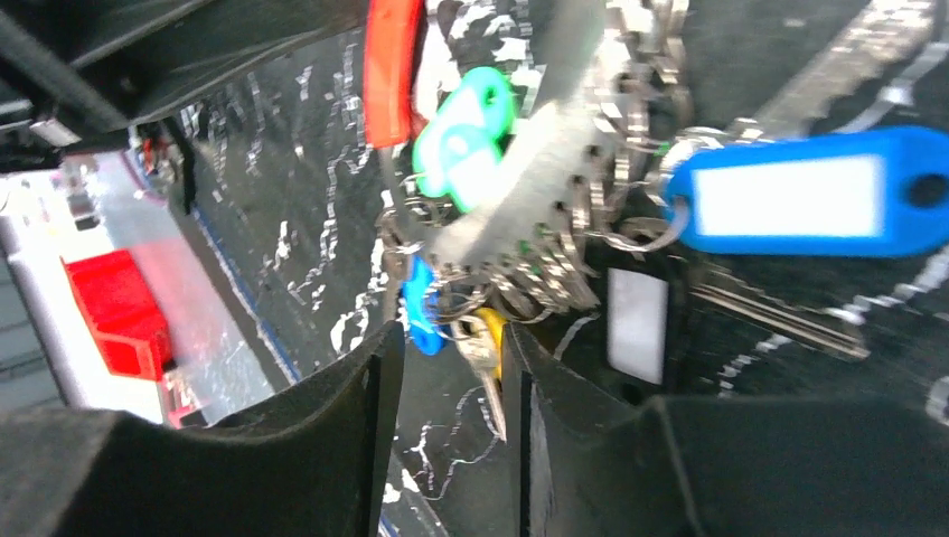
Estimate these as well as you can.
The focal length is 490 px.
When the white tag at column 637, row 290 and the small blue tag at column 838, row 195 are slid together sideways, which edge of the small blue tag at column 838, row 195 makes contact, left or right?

left

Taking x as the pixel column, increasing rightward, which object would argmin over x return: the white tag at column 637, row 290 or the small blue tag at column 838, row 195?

the white tag

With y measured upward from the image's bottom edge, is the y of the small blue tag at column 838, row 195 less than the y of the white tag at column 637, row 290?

no

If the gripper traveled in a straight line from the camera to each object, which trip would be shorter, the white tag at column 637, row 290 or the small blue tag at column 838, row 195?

the small blue tag

